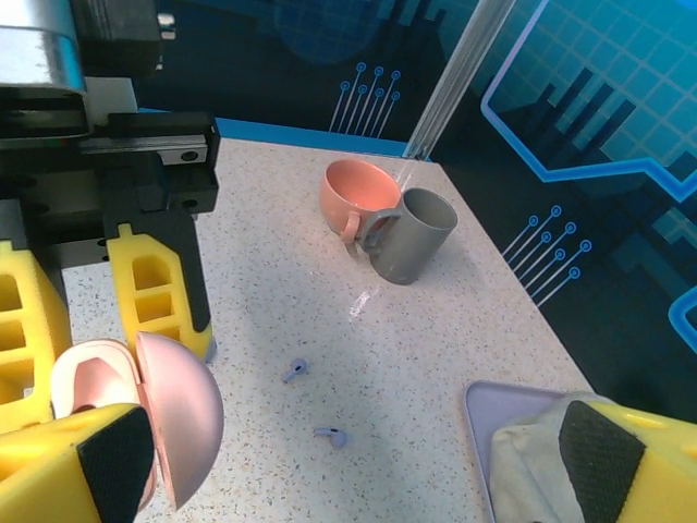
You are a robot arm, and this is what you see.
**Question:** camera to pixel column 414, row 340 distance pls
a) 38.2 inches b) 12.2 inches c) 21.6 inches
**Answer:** c)

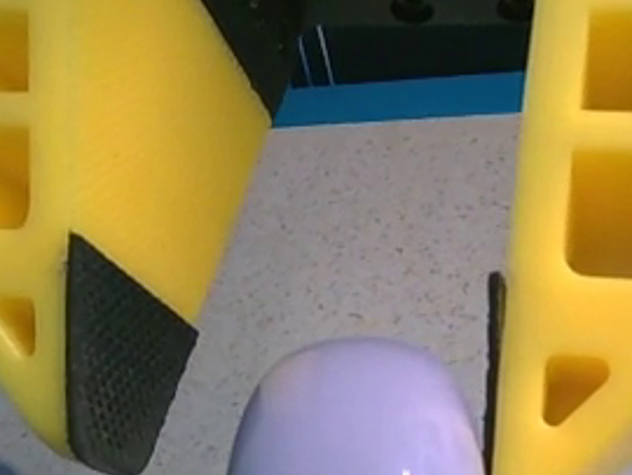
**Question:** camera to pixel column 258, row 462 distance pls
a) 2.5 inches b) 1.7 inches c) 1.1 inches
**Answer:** a)

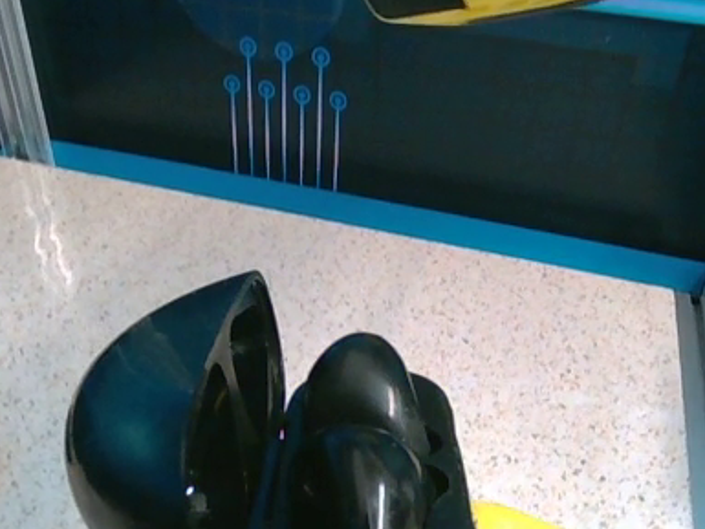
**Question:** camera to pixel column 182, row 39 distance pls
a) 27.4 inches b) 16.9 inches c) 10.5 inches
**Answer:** a)

